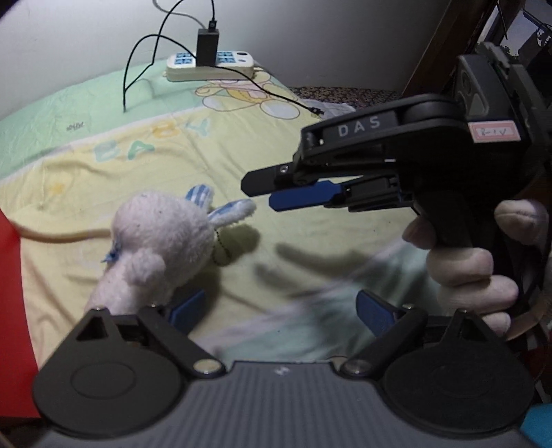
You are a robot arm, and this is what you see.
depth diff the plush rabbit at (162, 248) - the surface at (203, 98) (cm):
-22.0
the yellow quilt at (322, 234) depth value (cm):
26.1
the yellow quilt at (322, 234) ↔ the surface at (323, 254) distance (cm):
2.3
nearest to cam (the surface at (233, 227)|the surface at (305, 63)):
surface at (233, 227)
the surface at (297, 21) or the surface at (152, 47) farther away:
surface at (297, 21)
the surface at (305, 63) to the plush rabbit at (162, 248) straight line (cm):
76.0
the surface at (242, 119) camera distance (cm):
34.8
